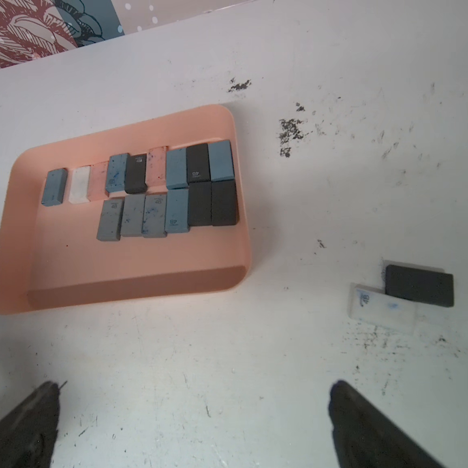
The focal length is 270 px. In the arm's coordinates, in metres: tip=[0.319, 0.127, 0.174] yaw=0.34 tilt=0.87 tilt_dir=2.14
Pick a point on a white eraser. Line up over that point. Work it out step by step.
White eraser: at (379, 309)
Going straight down, the gripper lands at: (242, 373)
Error right in the picture ≈ 0.115 m
Error up in the picture ≈ 0.047 m
Picture right, in the arm's axes = (cos(yaw), sin(yaw)) = (cos(0.34), sin(0.34)) = (0.943, 0.333)
Picture up, in the arm's axes = (-sin(yaw), cos(yaw)) = (-0.333, 0.943)
Move = error right × picture right + error up × picture up = 0.115 × (0.943, 0.333) + 0.047 × (-0.333, 0.943) = (0.093, 0.083) m
Goal = tip + move = (0.319, 0.127) + (0.093, 0.083) = (0.412, 0.210) m
Distance to move = √(0.093² + 0.083²) = 0.125 m
Lined up before moving (within 0.02 m)? 0.125 ≥ 0.02, so no
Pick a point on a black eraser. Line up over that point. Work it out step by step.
Black eraser: at (413, 284)
Going straight down, the gripper lands at: (242, 373)
Error right in the picture ≈ 0.144 m
Error up in the picture ≈ 0.066 m
Picture right, in the arm's axes = (cos(yaw), sin(yaw)) = (cos(0.34), sin(0.34)) = (0.943, 0.333)
Picture up, in the arm's axes = (-sin(yaw), cos(yaw)) = (-0.333, 0.943)
Move = error right × picture right + error up × picture up = 0.144 × (0.943, 0.333) + 0.066 × (-0.333, 0.943) = (0.114, 0.110) m
Goal = tip + move = (0.319, 0.127) + (0.114, 0.110) = (0.433, 0.237) m
Distance to move = √(0.114² + 0.110²) = 0.158 m
Lined up before moving (within 0.02 m)? 0.158 ≥ 0.02, so no
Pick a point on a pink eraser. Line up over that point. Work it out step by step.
Pink eraser: at (97, 195)
Going straight down, the gripper lands at: (242, 373)
Error right in the picture ≈ -0.159 m
Error up in the picture ≈ 0.178 m
Picture right, in the arm's axes = (cos(yaw), sin(yaw)) = (cos(0.34), sin(0.34)) = (0.943, 0.333)
Picture up, in the arm's axes = (-sin(yaw), cos(yaw)) = (-0.333, 0.943)
Move = error right × picture right + error up × picture up = -0.159 × (0.943, 0.333) + 0.178 × (-0.333, 0.943) = (-0.209, 0.115) m
Goal = tip + move = (0.319, 0.127) + (-0.209, 0.115) = (0.110, 0.242) m
Distance to move = √((-0.209)² + 0.115²) = 0.239 m
Lined up before moving (within 0.02 m)? 0.239 ≥ 0.02, so no
